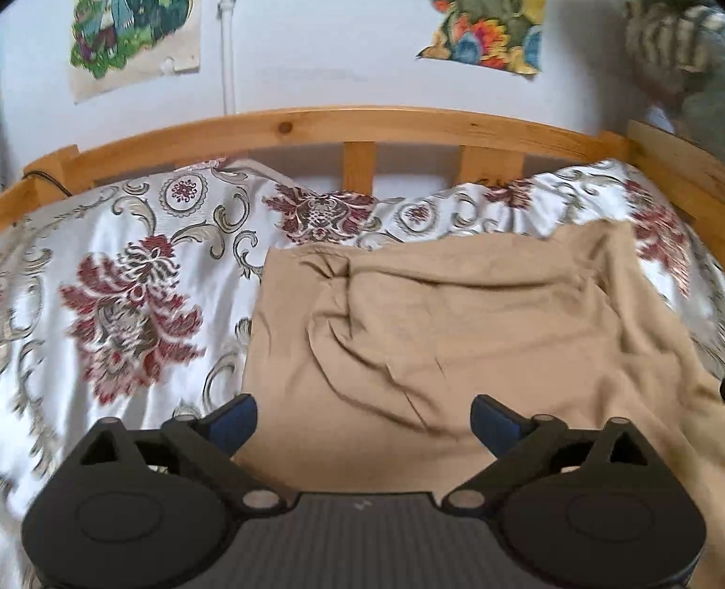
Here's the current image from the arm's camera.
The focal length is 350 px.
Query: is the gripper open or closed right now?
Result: the gripper is open, with its two fingers spread apart.
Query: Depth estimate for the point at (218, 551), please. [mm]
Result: 41 millimeters.
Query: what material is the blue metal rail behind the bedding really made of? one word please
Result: wood
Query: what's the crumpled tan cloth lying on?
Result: it's lying on the shiny patterned bedspread.
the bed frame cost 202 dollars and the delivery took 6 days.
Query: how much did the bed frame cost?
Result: the bed frame cost 202 dollars.
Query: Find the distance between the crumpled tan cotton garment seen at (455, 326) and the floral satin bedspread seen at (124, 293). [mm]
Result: 331 millimeters.
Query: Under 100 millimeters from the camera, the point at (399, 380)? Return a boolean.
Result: False
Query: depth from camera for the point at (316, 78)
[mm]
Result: 480 millimeters.
